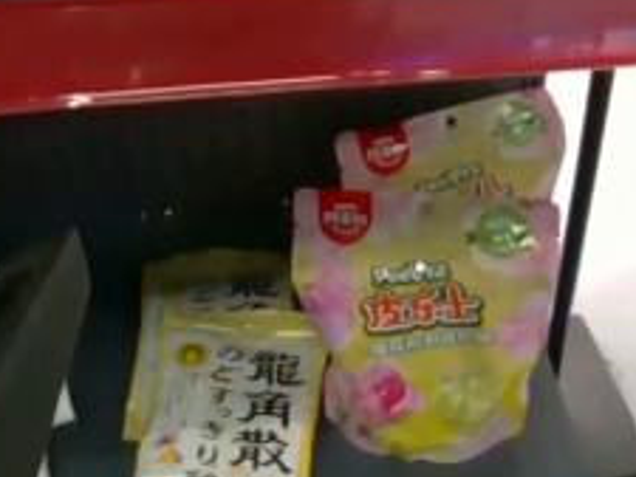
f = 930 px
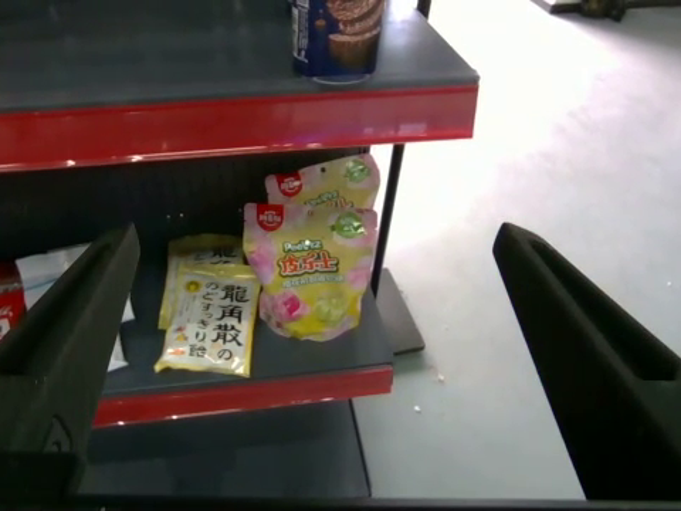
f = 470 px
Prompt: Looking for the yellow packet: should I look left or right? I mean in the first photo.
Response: right

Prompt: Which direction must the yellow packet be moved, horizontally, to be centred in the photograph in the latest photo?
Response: right

